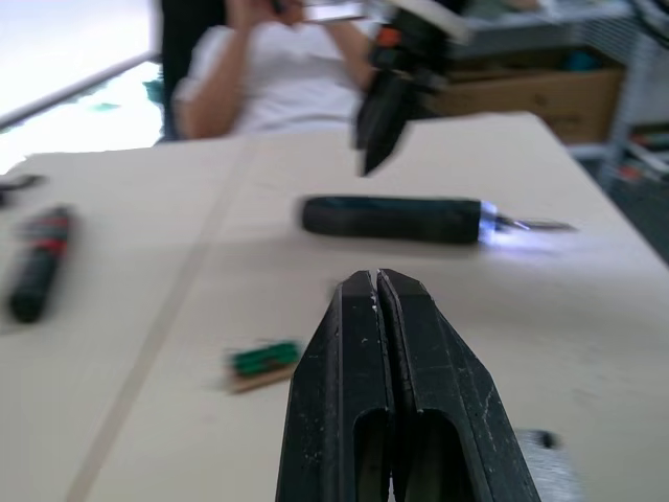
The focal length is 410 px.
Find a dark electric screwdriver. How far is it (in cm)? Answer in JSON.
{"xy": [49, 232], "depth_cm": 38.3}
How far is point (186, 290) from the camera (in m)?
0.349
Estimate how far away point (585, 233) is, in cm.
35.3
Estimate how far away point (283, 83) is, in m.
0.874
